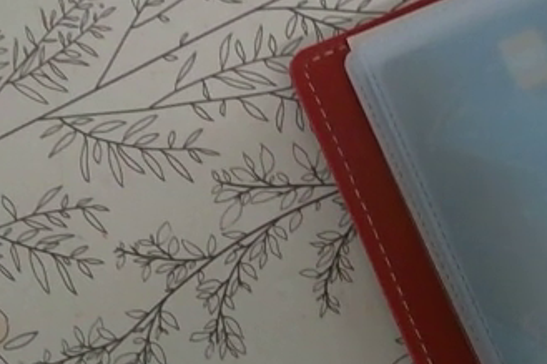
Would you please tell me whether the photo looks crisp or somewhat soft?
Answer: The photo looks somewhat soft, with fine details slightly blurred.
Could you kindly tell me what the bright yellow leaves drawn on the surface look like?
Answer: The leaves aren't bright yellow; they are drawn as dark outlines on a pale background.
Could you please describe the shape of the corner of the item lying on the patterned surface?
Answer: The corner is rounded.
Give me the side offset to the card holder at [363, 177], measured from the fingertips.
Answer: Right 0.027 m
